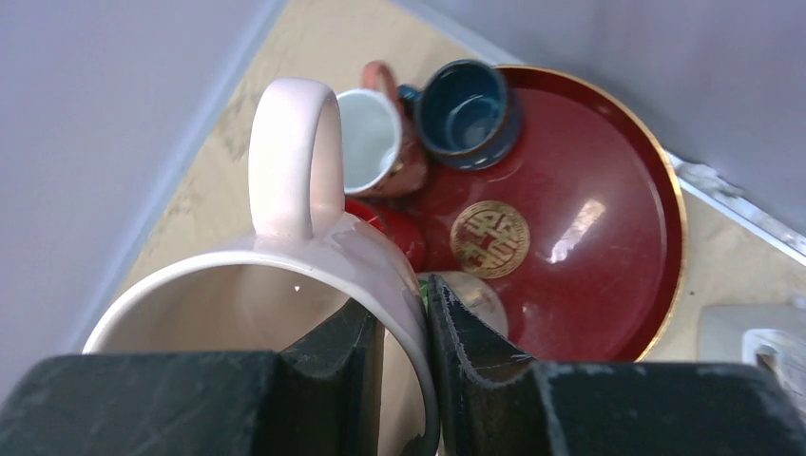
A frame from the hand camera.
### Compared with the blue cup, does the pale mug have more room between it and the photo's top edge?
Yes.

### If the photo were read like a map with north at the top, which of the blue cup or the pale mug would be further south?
The pale mug.

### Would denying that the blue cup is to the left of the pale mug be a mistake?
No.

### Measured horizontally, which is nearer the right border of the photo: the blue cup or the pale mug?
The blue cup.

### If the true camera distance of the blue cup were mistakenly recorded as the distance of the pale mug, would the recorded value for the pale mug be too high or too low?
Too high.

